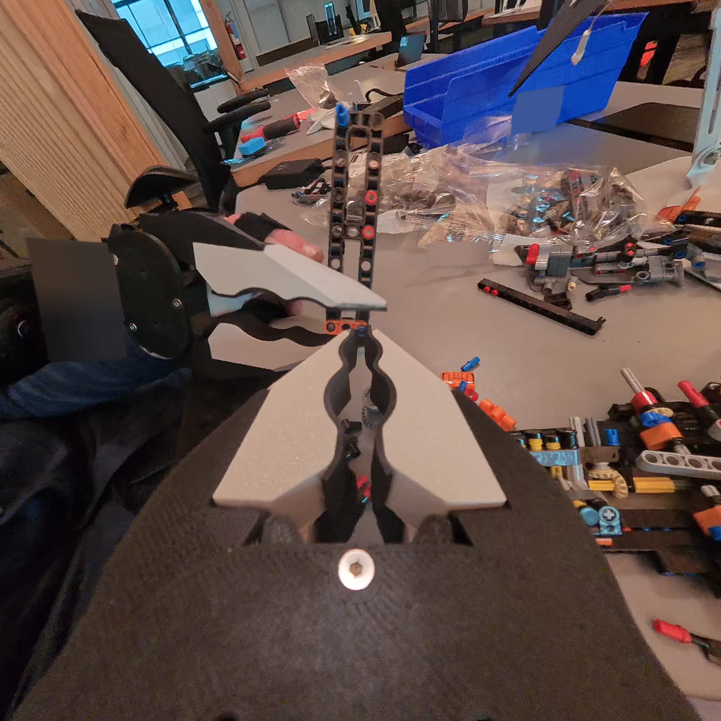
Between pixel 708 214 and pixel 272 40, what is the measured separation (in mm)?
7230

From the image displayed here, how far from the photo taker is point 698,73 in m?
1.663

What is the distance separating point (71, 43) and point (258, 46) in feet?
21.671

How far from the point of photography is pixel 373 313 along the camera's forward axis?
300 millimetres

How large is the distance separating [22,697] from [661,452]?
442 millimetres

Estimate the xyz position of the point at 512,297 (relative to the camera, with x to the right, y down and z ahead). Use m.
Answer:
(0.132, -0.055, 0.263)

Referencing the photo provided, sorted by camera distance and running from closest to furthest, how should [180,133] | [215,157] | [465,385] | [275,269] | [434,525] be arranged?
[434,525]
[275,269]
[465,385]
[180,133]
[215,157]

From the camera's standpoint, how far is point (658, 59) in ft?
5.519

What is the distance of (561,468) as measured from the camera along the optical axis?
15.6 centimetres

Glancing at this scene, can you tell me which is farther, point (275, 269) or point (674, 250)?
point (674, 250)

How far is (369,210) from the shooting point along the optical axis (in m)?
0.149

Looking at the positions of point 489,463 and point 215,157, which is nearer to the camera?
point 489,463

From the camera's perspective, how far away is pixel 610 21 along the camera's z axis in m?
0.441

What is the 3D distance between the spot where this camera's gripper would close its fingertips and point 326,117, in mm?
781

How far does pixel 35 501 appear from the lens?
9.72 inches

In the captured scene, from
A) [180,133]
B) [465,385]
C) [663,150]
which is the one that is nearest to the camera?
[465,385]

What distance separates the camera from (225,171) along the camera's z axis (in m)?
1.385

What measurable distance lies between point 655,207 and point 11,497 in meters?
0.631

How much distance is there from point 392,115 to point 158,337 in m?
0.718

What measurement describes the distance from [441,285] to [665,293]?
0.172 meters

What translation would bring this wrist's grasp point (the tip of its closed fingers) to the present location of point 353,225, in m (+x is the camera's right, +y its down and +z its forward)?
(-0.004, -0.055, 0.005)

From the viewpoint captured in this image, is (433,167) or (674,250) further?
(433,167)

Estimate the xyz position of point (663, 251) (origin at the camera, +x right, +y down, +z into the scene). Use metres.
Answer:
(0.241, -0.087, 0.241)

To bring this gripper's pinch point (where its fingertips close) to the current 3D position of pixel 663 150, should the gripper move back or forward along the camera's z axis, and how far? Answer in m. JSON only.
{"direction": "forward", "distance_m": 0.221}

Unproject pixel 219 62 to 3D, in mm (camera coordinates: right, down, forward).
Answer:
(-2006, -4229, 4293)

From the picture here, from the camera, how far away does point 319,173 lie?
598 millimetres

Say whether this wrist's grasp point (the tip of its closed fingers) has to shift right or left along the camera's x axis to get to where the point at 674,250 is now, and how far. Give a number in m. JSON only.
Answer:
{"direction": "right", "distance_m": 0.235}
